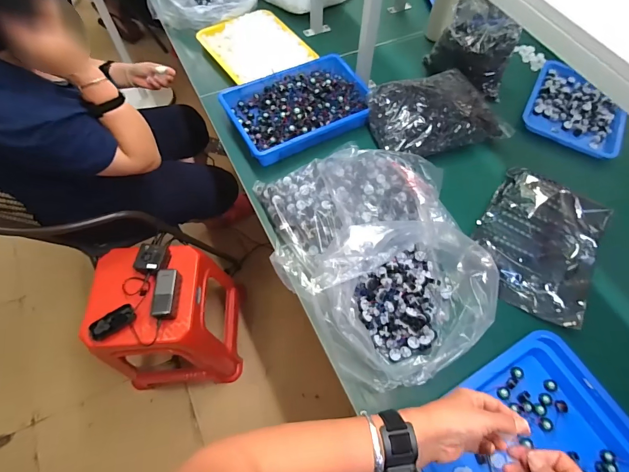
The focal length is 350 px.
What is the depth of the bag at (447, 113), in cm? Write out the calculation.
Opposite edges: (370, 131), (487, 102)
True size ≈ 31.4 cm
Size in pixels = √((487 - 370)² + (131 - 102)²) = 121 px
Depth = focal length × true size / size in pixels = 350 × 31.4 / 121 = 90.8 cm
